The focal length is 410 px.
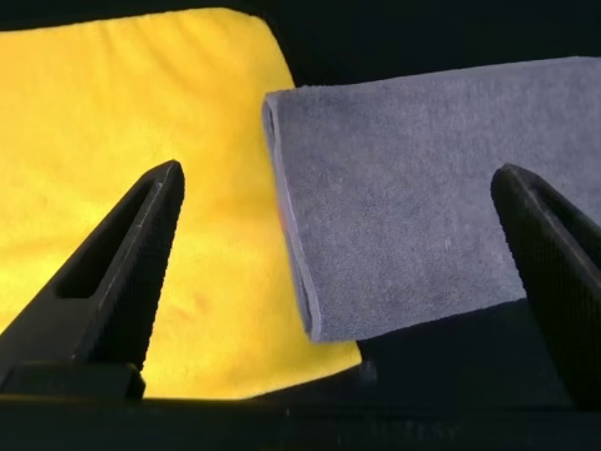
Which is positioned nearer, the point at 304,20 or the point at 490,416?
the point at 490,416

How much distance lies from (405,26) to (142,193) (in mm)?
288

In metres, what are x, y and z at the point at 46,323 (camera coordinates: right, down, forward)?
(-0.048, 0.019, 0.075)

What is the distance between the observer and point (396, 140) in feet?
0.97

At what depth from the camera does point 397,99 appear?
301mm

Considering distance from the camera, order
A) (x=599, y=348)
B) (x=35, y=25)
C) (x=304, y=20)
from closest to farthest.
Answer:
(x=599, y=348) < (x=35, y=25) < (x=304, y=20)

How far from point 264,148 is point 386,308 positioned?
0.14 m

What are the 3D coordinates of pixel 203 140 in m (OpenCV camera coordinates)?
(-0.065, -0.057, 0.270)

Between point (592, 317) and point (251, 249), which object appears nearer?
point (592, 317)

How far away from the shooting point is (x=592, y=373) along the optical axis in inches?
3.43

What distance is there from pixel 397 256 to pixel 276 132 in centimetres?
11.9

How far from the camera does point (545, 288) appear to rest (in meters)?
0.10

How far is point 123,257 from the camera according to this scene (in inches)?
3.56

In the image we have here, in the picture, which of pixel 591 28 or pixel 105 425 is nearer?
pixel 105 425

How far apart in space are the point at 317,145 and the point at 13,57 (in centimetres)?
20.5

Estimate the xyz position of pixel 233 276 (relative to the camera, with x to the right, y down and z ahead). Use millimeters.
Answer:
(-44, 33, 262)

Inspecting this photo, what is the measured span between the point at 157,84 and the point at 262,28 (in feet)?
0.28

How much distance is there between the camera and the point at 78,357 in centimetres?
7.0

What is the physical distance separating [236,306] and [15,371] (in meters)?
0.20

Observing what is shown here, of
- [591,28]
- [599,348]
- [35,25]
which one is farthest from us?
[591,28]

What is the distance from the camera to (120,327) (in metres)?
0.09

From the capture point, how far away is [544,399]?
300 millimetres

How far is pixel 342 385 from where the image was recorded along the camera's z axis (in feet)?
0.89
